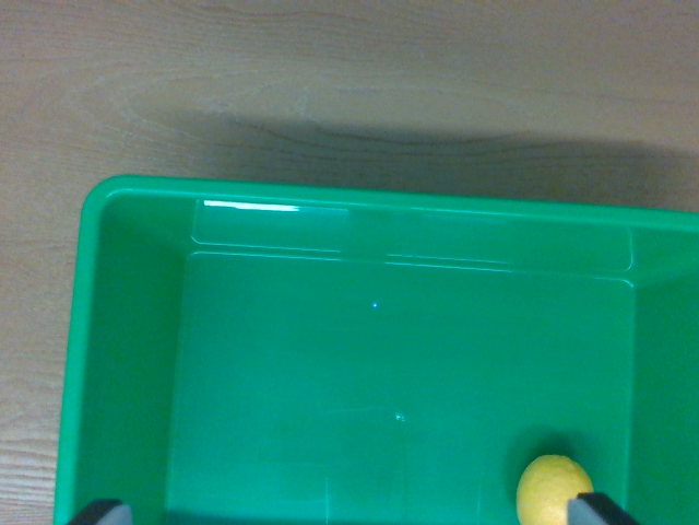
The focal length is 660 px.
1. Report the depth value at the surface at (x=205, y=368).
19.8 in.
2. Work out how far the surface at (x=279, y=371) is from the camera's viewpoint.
19.9 in.
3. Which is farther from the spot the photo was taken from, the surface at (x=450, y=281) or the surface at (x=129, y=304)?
The surface at (x=450, y=281).
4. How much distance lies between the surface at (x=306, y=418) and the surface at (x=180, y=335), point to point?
4.5 in.
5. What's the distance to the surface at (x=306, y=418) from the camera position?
19.8 in.
